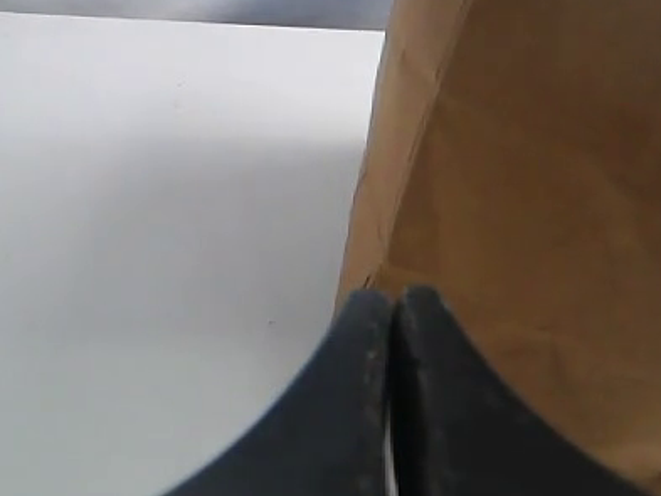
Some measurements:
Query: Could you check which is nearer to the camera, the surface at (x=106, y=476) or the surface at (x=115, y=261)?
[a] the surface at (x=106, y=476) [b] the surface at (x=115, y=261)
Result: a
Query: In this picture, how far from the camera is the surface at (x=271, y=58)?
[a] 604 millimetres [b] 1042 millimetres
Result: a
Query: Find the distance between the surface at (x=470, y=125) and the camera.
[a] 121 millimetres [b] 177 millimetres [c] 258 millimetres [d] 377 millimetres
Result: c
